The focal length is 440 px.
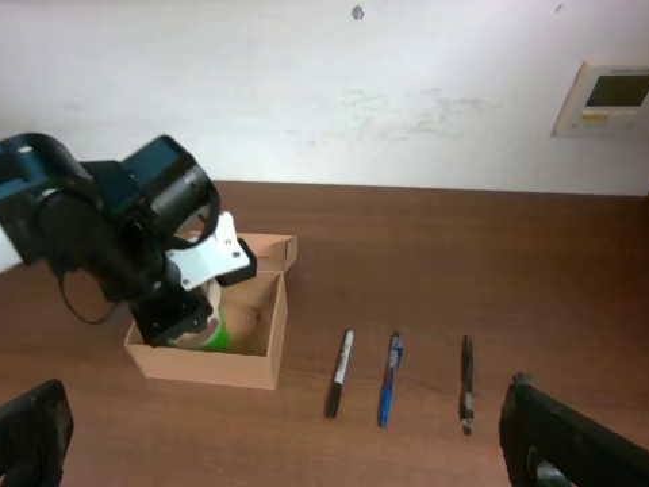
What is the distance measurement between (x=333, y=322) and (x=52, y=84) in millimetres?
662

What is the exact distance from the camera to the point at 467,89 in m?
0.735

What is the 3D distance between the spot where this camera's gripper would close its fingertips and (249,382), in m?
0.537

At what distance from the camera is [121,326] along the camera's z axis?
677 mm

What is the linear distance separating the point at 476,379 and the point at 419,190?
39.7 centimetres

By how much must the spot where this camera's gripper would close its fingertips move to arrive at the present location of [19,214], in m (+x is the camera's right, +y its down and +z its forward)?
(-0.176, -0.052, 0.155)

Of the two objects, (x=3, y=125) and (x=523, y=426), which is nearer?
(x=523, y=426)

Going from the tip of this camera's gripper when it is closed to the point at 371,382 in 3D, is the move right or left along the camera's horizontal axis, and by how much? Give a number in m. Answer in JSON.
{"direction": "right", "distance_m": 0.072}

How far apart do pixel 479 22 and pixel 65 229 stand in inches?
24.78

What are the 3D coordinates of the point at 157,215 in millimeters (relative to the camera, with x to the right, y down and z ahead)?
(-132, -22, 337)

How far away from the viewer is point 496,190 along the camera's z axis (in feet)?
2.931

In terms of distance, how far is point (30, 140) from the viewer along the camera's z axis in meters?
0.282

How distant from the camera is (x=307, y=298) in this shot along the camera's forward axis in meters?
0.718

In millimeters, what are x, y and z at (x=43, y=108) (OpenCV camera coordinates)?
(-543, -261, 799)

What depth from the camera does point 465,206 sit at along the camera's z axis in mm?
861

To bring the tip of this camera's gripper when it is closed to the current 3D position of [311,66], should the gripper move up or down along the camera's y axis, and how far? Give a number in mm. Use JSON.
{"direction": "up", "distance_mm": 323}

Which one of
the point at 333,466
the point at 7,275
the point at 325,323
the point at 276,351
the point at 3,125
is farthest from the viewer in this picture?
the point at 3,125

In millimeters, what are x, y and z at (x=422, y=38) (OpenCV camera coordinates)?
(147, -310, 675)

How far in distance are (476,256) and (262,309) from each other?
378 mm

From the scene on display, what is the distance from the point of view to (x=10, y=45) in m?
0.705

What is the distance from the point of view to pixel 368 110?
30.41 inches

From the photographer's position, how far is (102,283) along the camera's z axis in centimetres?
35.3

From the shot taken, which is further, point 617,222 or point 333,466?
point 617,222

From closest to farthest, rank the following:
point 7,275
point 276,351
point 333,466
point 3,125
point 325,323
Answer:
point 333,466
point 276,351
point 325,323
point 7,275
point 3,125

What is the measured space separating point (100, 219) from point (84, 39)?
1.881ft

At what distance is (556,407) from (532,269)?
2.439ft

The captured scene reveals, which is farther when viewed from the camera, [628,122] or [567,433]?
[628,122]
